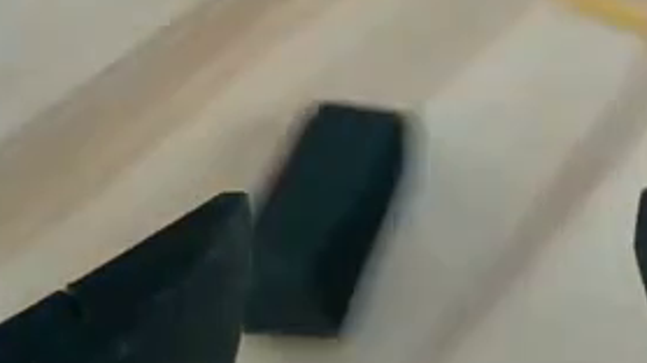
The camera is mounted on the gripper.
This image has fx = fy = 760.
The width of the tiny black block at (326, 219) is 2.3 cm.
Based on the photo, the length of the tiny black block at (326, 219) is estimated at 5.0 cm.
